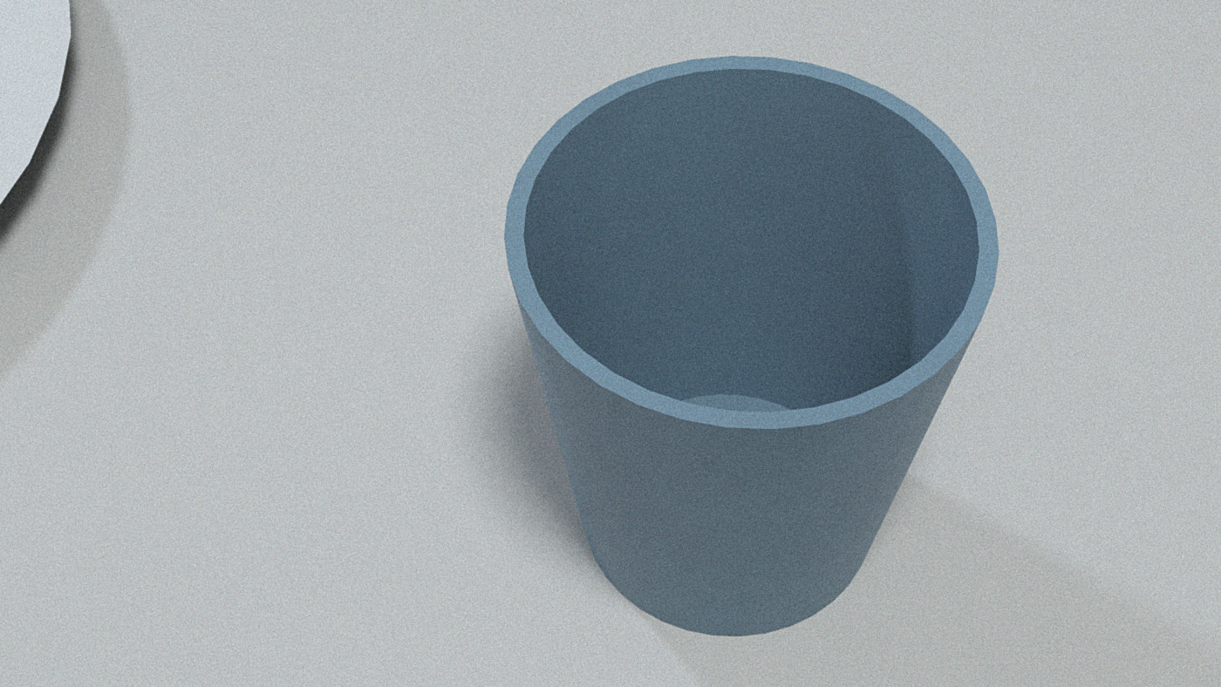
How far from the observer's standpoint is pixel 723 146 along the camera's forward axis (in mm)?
348

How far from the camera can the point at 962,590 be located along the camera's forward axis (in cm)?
36.7

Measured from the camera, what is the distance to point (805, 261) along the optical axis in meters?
0.362

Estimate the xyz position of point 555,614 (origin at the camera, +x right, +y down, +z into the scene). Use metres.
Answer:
(-0.010, 0.048, 0.364)

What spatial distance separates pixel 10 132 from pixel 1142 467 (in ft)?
0.762

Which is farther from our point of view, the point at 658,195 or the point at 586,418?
the point at 658,195

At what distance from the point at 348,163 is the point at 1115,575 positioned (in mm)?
177

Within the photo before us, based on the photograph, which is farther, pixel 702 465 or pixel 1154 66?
pixel 1154 66

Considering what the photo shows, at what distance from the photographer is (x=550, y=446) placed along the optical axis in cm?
38.6

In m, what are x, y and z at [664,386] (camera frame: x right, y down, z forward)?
(0.010, 0.008, 0.383)

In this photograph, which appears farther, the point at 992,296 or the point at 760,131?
the point at 992,296

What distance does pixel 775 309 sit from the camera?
37.2cm

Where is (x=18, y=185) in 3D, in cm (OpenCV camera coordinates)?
(-12.3, -3.3, 42.7)

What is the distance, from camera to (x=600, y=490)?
0.332 m

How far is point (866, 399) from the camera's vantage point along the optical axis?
0.296m

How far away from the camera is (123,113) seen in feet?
1.441

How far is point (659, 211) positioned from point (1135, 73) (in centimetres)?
14.5

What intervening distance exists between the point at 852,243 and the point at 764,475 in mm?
63

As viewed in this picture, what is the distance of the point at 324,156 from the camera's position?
0.432 meters

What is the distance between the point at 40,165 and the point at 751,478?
0.195 meters

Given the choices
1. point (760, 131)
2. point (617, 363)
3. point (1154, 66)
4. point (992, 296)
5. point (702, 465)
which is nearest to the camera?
point (702, 465)

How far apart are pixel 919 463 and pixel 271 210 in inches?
5.58

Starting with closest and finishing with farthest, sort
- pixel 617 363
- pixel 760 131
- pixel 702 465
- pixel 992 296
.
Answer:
1. pixel 702 465
2. pixel 760 131
3. pixel 617 363
4. pixel 992 296
